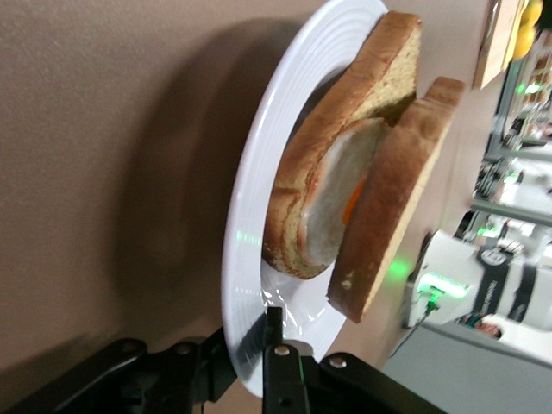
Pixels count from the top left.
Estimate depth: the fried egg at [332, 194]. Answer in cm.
Around 15.5 cm

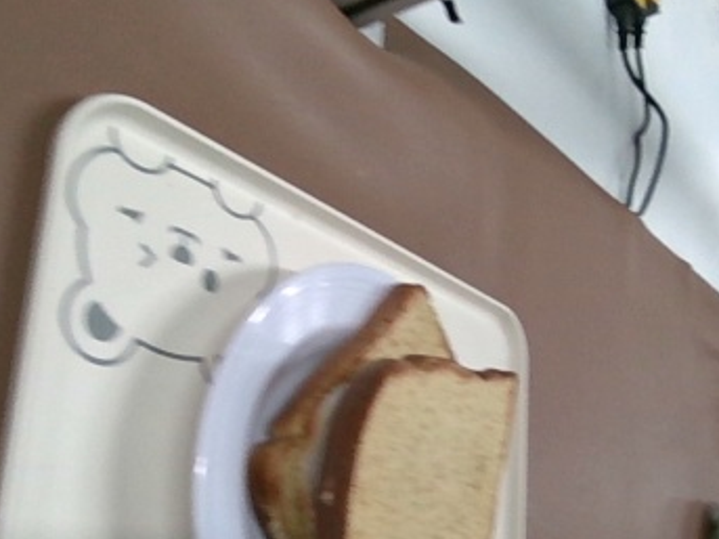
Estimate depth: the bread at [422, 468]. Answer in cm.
Around 36.2 cm

